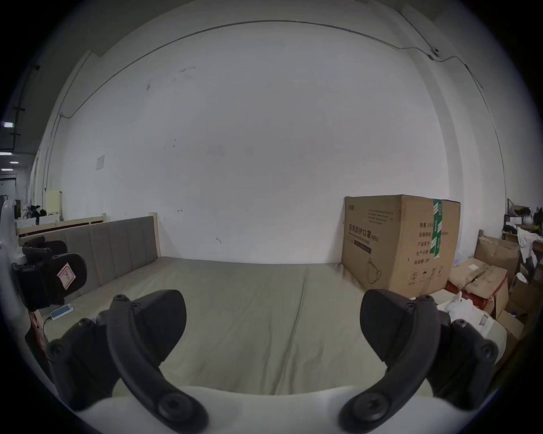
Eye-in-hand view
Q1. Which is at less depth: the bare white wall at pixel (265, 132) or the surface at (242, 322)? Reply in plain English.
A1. The surface at (242, 322), by the look of it.

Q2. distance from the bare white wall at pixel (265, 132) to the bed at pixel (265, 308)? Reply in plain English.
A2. I'd say 1093 millimetres.

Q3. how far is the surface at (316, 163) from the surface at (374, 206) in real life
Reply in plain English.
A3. 528 millimetres

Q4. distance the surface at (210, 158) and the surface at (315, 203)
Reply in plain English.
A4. Somewhere around 838 millimetres.

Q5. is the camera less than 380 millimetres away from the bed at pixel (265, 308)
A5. nope

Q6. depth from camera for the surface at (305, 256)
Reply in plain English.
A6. The surface at (305, 256) sits about 1136 millimetres away.

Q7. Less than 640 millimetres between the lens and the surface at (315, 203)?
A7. nope

